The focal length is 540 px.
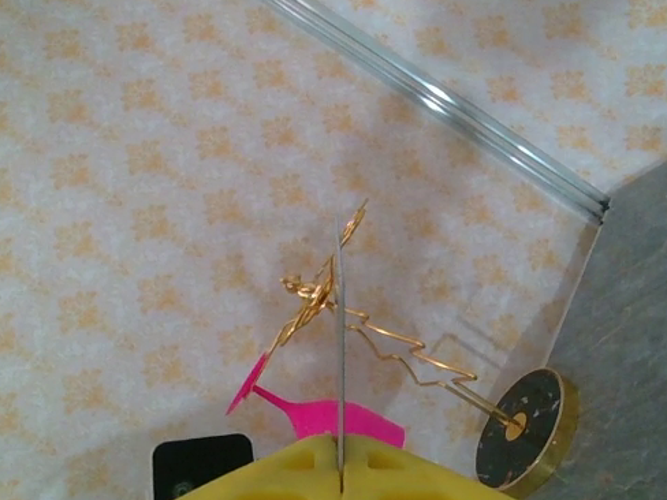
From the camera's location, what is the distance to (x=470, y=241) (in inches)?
31.15

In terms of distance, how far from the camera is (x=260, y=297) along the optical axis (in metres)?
0.704

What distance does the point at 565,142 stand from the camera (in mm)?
782

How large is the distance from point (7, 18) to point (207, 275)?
0.453 meters

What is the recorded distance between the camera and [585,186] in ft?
2.706

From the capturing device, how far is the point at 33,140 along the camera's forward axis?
70.3cm

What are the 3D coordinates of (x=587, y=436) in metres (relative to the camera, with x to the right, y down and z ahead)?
(0.246, 0.181, 0.505)

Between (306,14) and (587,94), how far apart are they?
0.426m

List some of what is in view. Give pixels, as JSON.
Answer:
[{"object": "card", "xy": [341, 335]}]

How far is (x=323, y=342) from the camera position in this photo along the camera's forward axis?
703mm

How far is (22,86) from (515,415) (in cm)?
75.7

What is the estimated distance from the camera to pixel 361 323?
0.716m

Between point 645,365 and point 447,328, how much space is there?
28.9 cm

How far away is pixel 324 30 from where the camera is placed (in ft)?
2.700

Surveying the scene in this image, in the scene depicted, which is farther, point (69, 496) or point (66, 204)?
point (66, 204)

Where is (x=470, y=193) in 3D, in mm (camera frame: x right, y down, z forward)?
(210, -86, 813)

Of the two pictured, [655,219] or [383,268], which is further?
[383,268]
